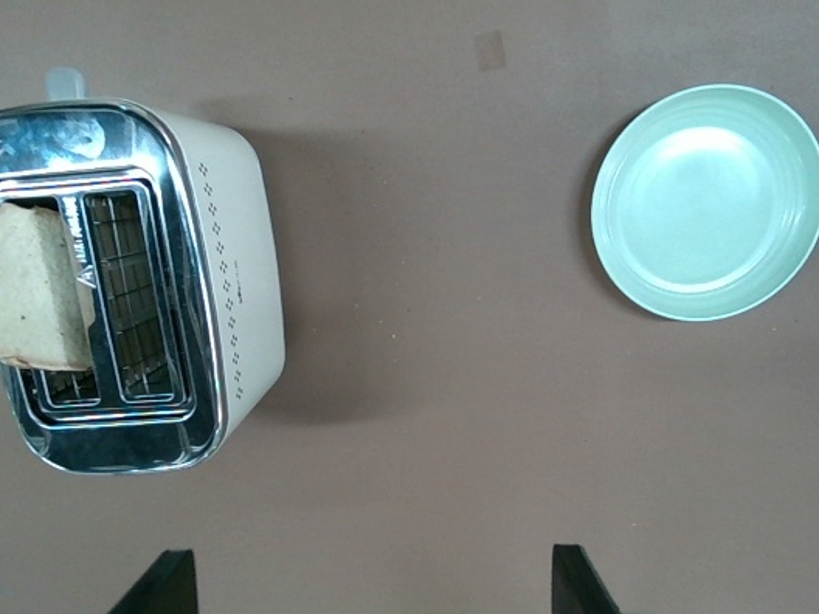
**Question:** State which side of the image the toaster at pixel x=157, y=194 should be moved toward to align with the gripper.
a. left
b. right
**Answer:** b

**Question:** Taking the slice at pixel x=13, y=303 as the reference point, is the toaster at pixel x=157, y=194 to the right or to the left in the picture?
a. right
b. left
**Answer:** a

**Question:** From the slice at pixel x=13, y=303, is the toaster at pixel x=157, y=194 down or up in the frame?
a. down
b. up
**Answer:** b

